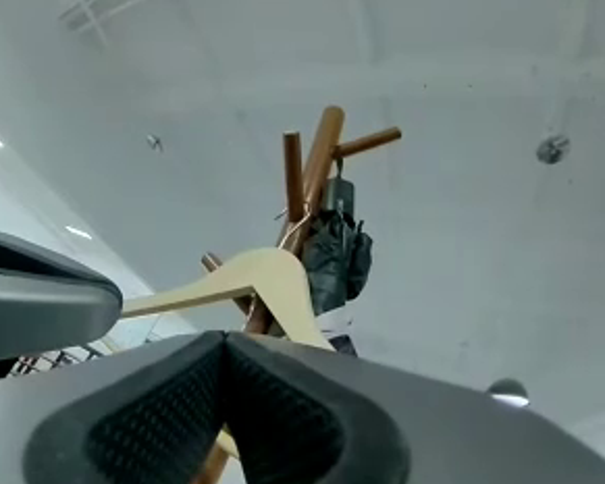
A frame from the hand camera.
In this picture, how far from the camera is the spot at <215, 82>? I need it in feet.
About 8.6 feet
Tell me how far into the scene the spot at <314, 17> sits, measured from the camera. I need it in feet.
About 6.3 feet
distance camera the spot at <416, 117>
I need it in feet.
About 7.8 feet
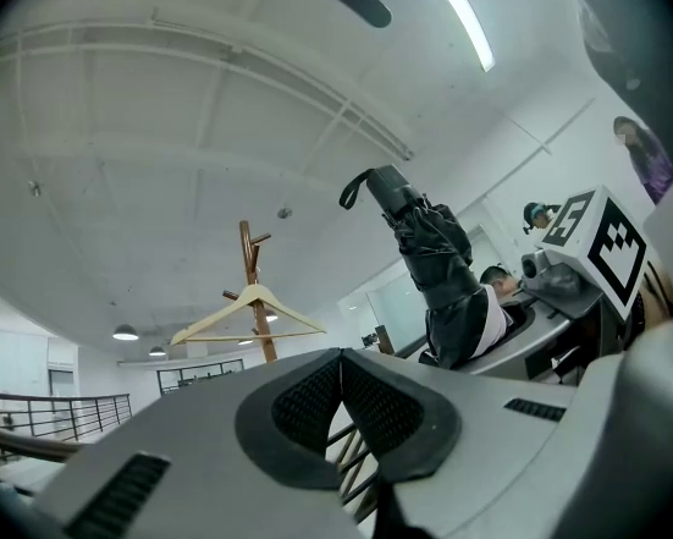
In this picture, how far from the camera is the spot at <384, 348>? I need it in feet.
About 10.9 feet
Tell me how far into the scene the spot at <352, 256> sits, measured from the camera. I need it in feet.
About 11.9 feet
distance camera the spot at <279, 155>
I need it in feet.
About 7.0 feet
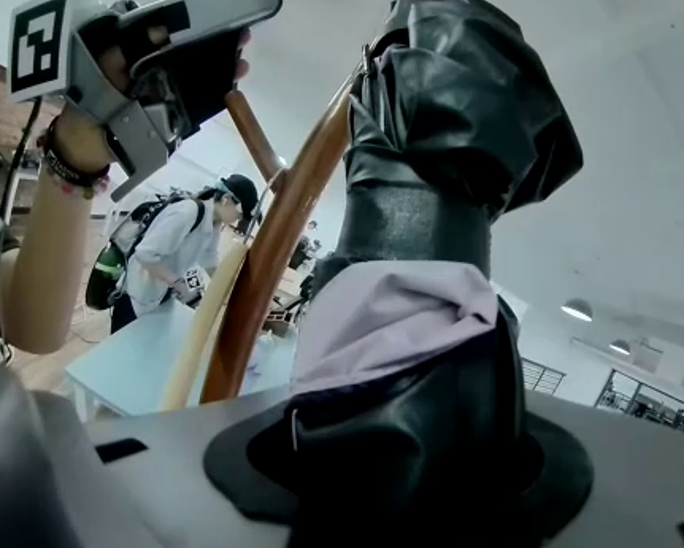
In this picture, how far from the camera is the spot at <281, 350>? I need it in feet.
About 4.4 feet
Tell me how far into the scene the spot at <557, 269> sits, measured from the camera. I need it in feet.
About 11.2 feet
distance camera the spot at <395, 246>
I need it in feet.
About 0.3 feet
